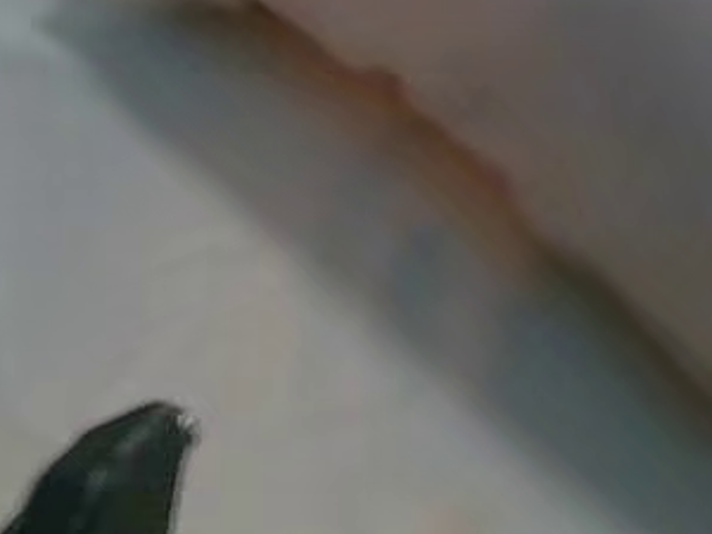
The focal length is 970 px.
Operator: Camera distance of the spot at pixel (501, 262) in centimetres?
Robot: 27.9
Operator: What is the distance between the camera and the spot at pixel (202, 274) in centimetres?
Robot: 28.3
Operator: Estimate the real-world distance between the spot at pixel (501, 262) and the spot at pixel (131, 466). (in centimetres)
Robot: 19.7
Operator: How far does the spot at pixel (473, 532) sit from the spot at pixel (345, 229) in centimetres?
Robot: 11.1
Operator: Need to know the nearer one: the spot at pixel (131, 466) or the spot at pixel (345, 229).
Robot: spot at pixel (131, 466)
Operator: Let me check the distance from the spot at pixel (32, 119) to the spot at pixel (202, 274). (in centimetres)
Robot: 11.3
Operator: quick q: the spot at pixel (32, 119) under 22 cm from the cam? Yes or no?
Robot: no
